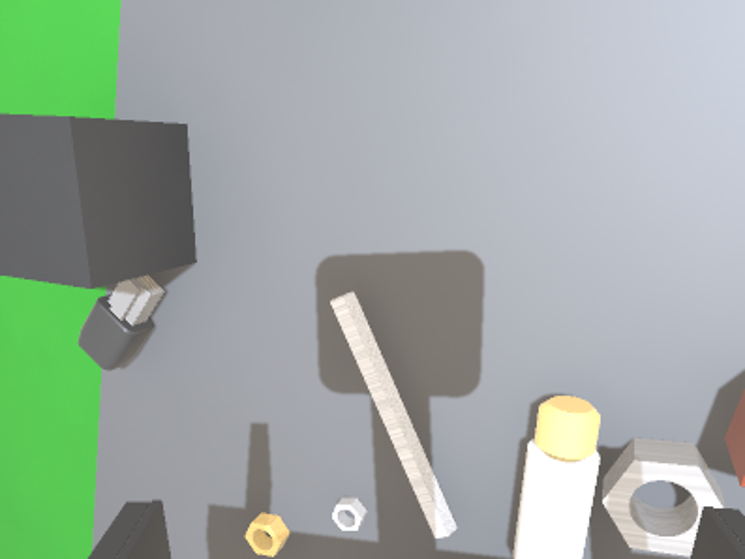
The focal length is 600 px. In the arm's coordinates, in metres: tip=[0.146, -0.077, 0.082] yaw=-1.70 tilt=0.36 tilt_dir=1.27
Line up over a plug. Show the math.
Plug: pixel (558, 494)
Where the gripper would land: (509, 398)
Gap right in the image ≈ 0.017 m
Gap up in the image ≈ -0.016 m
Image right, in the arm's axes = (cos(yaw), sin(yaw)) = (cos(-1.70), sin(-1.70)) = (-0.129, -0.992)
Image up, in the arm's axes = (-sin(yaw), cos(yaw)) = (0.992, -0.129)
Move = gap right * image right + gap up * image up = 0.017 * (-0.129, -0.992) + (-0.016) * (0.992, -0.129) = (-0.018, -0.015) m
Goal = tip + move = (0.146, -0.077) + (-0.018, -0.015) = (0.128, -0.092) m
Length of the move = sqrt((-0.018)^2 + (-0.015)^2) = 0.023 m
Lined up already (within 0.02 m)? 0.023 >= 0.02, so no
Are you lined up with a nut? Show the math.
Nut: pixel (652, 520)
Where the gripper would land: (509, 398)
Gap right in the image ≈ 0.042 m
Gap up in the image ≈ -0.026 m
Image right, in the arm's axes = (cos(yaw), sin(yaw)) = (cos(-1.70), sin(-1.70)) = (-0.129, -0.992)
Image up, in the arm's axes = (-sin(yaw), cos(yaw)) = (0.992, -0.129)
Move = gap right * image right + gap up * image up = 0.042 * (-0.129, -0.992) + (-0.026) * (0.992, -0.129) = (-0.031, -0.038) m
Goal = tip + move = (0.146, -0.077) + (-0.031, -0.038) = (0.115, -0.115) m
Length of the move = sqrt((-0.031)^2 + (-0.038)^2) = 0.049 m
Lined up (within 0.02 m)? 0.049 >= 0.02, so no
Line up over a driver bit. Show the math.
Driver bit: pixel (393, 413)
Where the gripper would land: (509, 398)
Gap right in the image ≈ -0.032 m
Gap up in the image ≈ -0.006 m
Image right, in the arm's axes = (cos(yaw), sin(yaw)) = (cos(-1.70), sin(-1.70)) = (-0.129, -0.992)
Image up, in the arm's axes = (-sin(yaw), cos(yaw)) = (0.992, -0.129)
Move = gap right * image right + gap up * image up = -0.032 * (-0.129, -0.992) + (-0.006) * (0.992, -0.129) = (-0.002, 0.033) m
Goal = tip + move = (0.146, -0.077) + (-0.002, 0.033) = (0.144, -0.044) m
Length of the move = sqrt((-0.002)^2 + 0.033^2) = 0.033 m
Lined up already (within 0.02 m)? 0.033 >= 0.02, so no
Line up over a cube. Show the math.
Cube: pixel (74, 196)
Where the gripper would land: (509, 398)
Gap right in the image ≈ -0.106 m
Gap up in the image ≈ 0.056 m
Image right, in the arm's axes = (cos(yaw), sin(yaw)) = (cos(-1.70), sin(-1.70)) = (-0.129, -0.992)
Image up, in the arm's axes = (-sin(yaw), cos(yaw)) = (0.992, -0.129)
Move = gap right * image right + gap up * image up = -0.106 * (-0.129, -0.992) + 0.056 * (0.992, -0.129) = (0.069, 0.098) m
Goal = tip + move = (0.146, -0.077) + (0.069, 0.098) = (0.215, 0.021) m
Length of the move = sqrt(0.069^2 + 0.098^2) = 0.120 m
Lined up already (within 0.02 m)? 0.120 >= 0.02, so no
